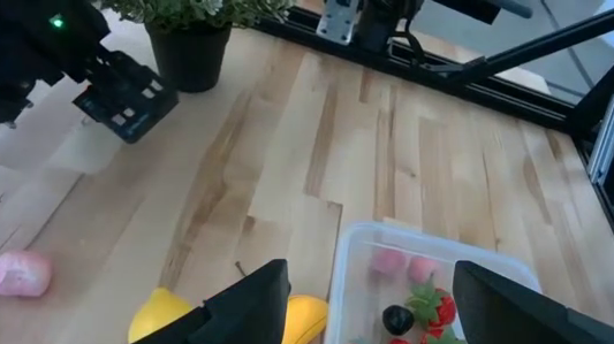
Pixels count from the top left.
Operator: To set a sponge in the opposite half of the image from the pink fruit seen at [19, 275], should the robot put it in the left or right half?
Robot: Right
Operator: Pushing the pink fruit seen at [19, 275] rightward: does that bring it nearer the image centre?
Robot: Yes
